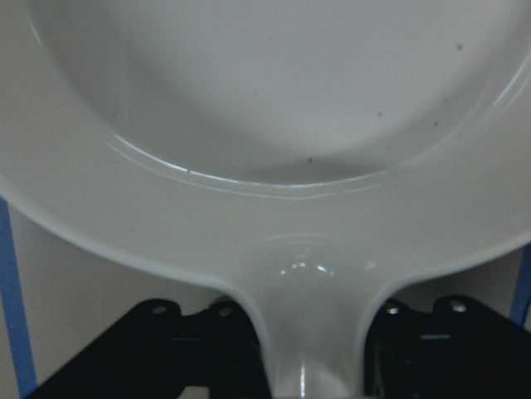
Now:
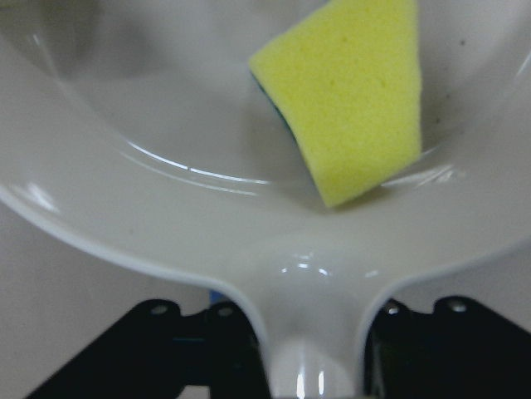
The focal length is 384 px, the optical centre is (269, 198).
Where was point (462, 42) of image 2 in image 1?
out of view
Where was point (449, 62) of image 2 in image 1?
out of view
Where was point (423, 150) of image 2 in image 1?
out of view
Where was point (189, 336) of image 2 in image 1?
on the gripper
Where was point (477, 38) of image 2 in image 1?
out of view
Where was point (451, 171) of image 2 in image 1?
out of view
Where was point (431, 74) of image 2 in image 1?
out of view
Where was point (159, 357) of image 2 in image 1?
on the gripper
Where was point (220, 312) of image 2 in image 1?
on the gripper
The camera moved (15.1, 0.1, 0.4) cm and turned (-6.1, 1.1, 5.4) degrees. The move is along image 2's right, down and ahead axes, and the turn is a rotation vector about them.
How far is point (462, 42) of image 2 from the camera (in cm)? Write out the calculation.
In image 1: out of view, so can't triangulate
Depth: about 16.0 cm
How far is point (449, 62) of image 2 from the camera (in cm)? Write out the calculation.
In image 1: out of view, so can't triangulate
Depth: about 16.1 cm
